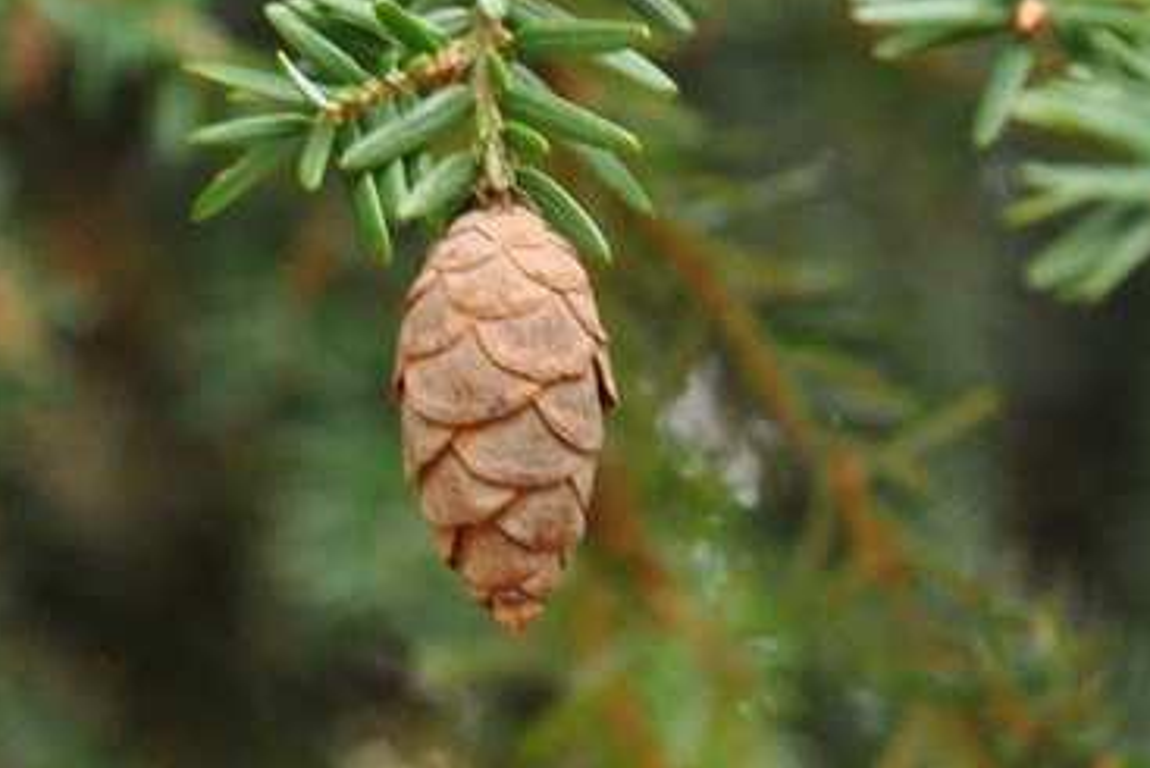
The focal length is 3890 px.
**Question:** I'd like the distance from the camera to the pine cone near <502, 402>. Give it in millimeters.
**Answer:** About 202 millimetres.

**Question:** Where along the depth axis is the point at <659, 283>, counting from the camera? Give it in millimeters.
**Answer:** About 294 millimetres.

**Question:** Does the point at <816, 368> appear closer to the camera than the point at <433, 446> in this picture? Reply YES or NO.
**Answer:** NO.

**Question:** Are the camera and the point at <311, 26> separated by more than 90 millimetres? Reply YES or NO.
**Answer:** YES.

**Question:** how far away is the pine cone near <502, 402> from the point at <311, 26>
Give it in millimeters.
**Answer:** About 24 millimetres.

